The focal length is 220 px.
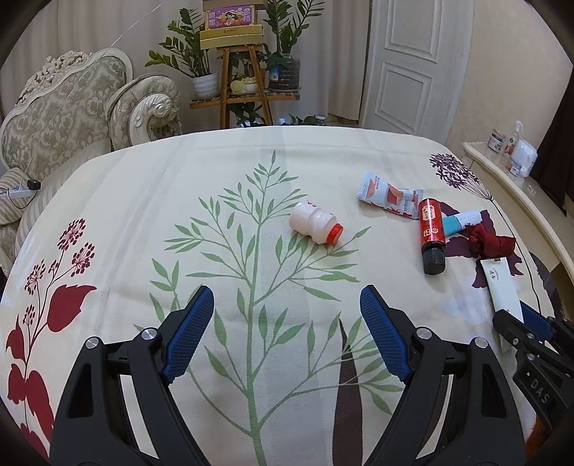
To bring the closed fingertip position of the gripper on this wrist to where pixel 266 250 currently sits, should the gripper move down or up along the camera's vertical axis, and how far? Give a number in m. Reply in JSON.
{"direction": "up", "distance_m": 0.020}

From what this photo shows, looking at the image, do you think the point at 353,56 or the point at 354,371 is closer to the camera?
the point at 354,371

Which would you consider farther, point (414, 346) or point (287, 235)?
point (287, 235)

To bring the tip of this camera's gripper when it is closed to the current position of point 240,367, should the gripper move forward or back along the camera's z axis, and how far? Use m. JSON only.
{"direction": "back", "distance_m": 0.020}

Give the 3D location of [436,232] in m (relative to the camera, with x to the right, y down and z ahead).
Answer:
(0.124, 0.001, 0.155)

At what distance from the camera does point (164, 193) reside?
0.716ft

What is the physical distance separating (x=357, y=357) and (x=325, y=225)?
9.5 cm

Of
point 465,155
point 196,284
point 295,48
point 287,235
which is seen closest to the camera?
point 196,284

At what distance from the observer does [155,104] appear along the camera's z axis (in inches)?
24.51

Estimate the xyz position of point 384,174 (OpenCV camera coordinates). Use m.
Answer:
(0.116, -0.069, 0.244)

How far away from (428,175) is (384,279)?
0.620ft

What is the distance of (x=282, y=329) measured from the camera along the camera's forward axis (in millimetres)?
129

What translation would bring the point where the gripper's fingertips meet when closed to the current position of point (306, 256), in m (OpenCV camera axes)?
(0.015, -0.016, 0.036)

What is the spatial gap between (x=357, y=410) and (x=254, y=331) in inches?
3.24

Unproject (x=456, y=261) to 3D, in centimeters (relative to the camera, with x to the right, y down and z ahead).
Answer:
(15.4, 2.8, 15.9)

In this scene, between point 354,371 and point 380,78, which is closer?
point 354,371

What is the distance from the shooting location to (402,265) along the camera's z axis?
159 mm

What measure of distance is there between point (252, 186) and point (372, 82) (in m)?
1.995

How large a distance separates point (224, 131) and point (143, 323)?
0.990 feet

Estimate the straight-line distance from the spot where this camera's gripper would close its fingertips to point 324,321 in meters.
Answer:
0.033

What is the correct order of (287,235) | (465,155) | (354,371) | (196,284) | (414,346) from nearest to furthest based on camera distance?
(414,346), (354,371), (196,284), (287,235), (465,155)

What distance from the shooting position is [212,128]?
4.555 ft

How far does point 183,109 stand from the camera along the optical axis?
1.014m

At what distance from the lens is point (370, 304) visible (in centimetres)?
10.2

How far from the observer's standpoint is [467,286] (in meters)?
0.141

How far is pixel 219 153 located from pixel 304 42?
66.03 inches

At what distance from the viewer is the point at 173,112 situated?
729 millimetres
